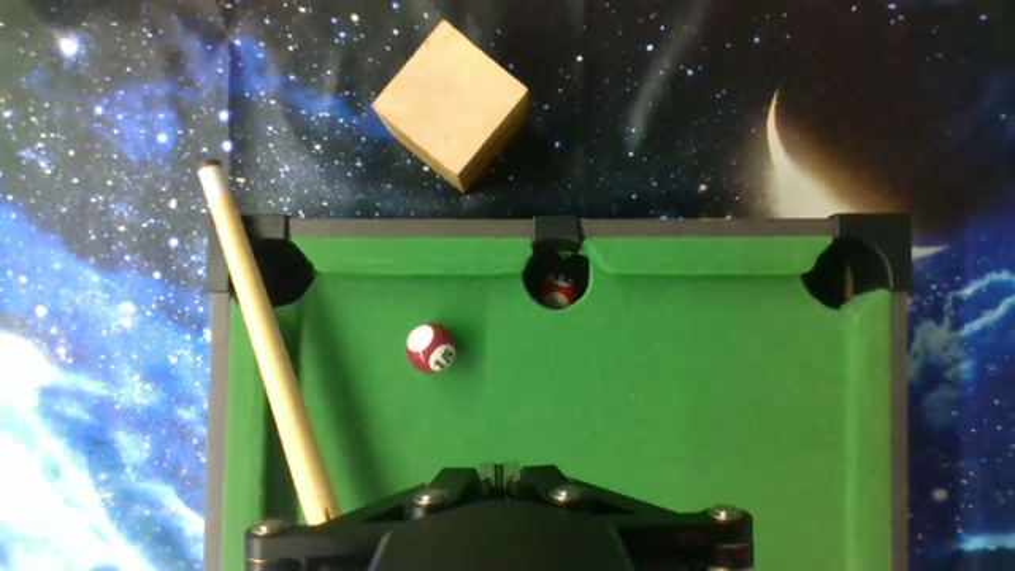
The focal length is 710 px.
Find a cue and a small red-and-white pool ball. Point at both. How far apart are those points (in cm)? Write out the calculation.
Cue: pixel (319, 502), depth ~ 32.5 cm
Small red-and-white pool ball: pixel (432, 351), depth ~ 34.0 cm
Gap across the image ~ 8.3 cm
Depth gap = 34.0 - 32.5 = 1.5 cm
Total distance = sqrt(gap across the image**2 + depth gap**2) = sqrt(8.3**2 + 1.5**2) = 8.4 cm
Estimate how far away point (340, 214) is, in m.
0.417
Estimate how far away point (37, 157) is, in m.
0.421
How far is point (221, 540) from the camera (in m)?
0.344
